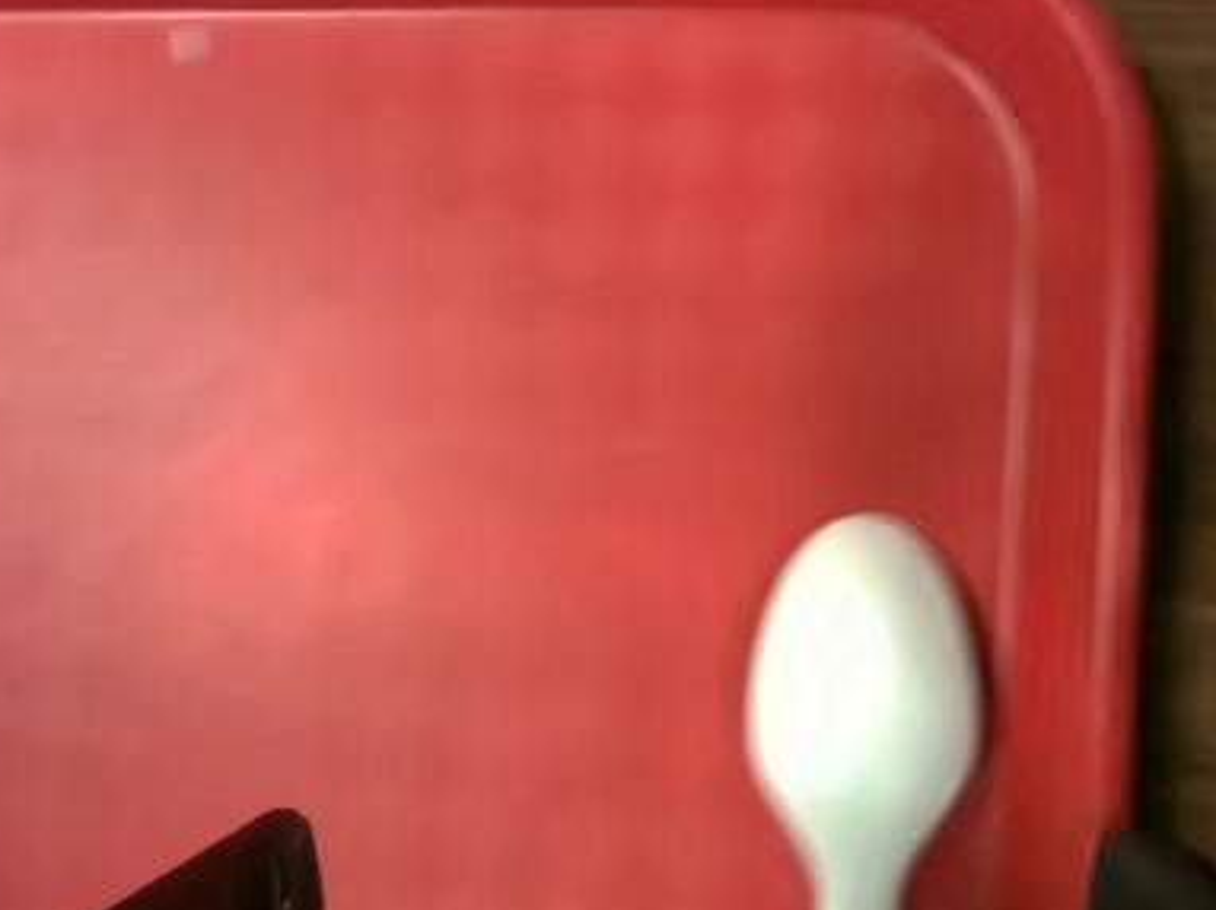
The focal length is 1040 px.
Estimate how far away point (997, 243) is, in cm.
16.7
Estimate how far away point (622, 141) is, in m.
0.176
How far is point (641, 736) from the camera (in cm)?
16.8
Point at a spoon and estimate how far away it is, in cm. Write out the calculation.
Pixel: (870, 714)
Edge pixels: (762, 787), (962, 787)
Size in the image = 962 - 762 = 200 px
Physical size ≈ 3.0 cm
Depth = focal length · physical size / size in the image = 1040 · 3.0 / 200 = 15.6 cm
